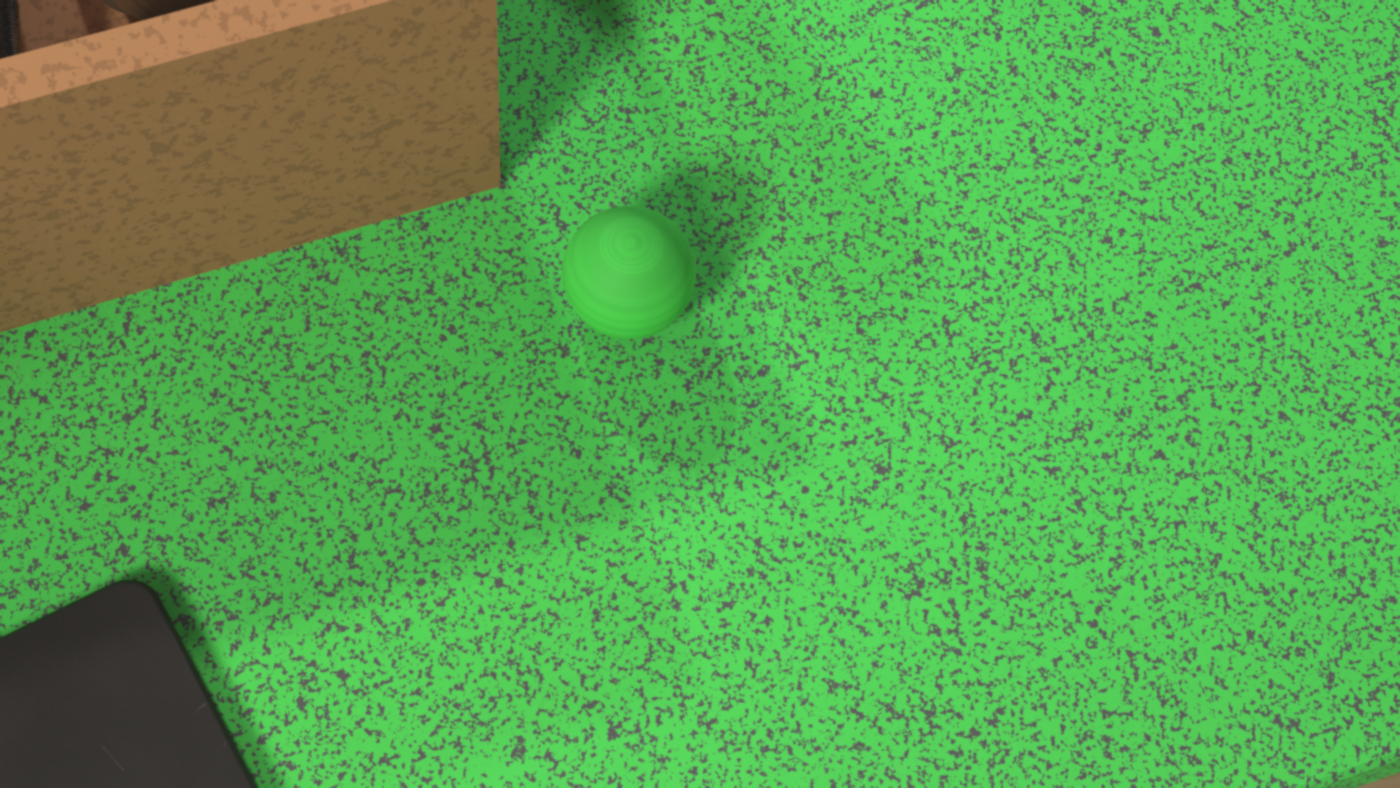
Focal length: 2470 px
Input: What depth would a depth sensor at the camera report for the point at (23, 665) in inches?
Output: ~27.1 in
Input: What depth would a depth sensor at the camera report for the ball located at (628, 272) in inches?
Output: ~28.2 in
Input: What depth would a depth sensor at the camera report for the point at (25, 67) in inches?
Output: ~25.1 in
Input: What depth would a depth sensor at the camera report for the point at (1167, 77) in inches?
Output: ~31.5 in
